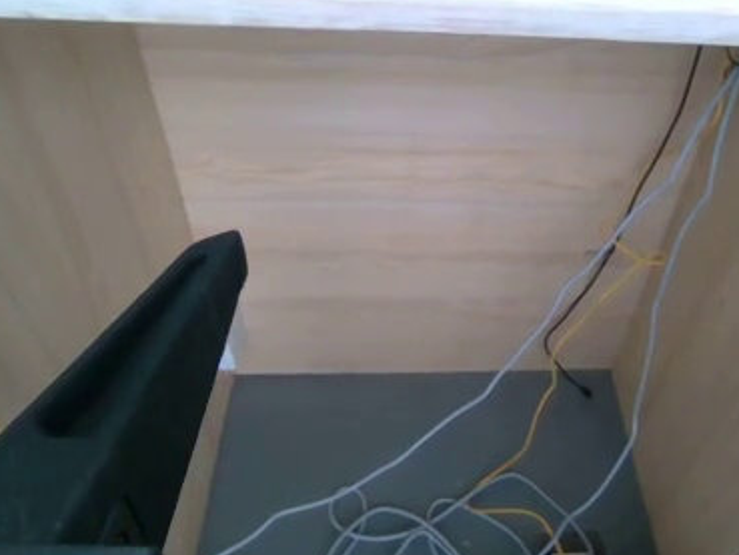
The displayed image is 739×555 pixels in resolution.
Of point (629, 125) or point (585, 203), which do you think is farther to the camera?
point (585, 203)

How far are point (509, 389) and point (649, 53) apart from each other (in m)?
0.68

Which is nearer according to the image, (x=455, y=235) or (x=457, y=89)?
(x=457, y=89)

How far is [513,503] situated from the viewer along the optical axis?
114.4 centimetres

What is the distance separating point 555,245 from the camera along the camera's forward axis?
3.514ft

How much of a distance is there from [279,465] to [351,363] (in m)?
0.23

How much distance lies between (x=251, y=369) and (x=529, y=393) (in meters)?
0.54

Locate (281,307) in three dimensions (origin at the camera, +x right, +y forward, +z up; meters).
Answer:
(-0.146, 1.203, -0.053)

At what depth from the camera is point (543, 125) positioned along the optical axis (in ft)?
2.99

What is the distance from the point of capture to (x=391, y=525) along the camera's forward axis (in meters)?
1.13

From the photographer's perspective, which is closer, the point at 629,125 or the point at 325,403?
the point at 629,125

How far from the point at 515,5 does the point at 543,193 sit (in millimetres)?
767

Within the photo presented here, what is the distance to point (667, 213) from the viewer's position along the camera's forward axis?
39.26 inches

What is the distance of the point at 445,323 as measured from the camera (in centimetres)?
121.9

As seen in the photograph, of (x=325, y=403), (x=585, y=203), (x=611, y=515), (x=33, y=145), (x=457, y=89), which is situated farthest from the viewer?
(x=325, y=403)

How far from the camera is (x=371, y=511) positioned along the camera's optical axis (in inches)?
45.26

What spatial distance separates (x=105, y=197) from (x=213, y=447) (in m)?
0.58

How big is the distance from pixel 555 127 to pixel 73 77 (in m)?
0.58

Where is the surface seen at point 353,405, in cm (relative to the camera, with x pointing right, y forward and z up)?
(-2.3, 128.1, -24.1)

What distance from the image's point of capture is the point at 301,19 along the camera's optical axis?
268mm

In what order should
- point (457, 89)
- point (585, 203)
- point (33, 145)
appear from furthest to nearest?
point (585, 203), point (457, 89), point (33, 145)

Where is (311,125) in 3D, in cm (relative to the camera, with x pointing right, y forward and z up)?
(-7.4, 93.4, 20.5)

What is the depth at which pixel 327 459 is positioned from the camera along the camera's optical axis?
1.22 m
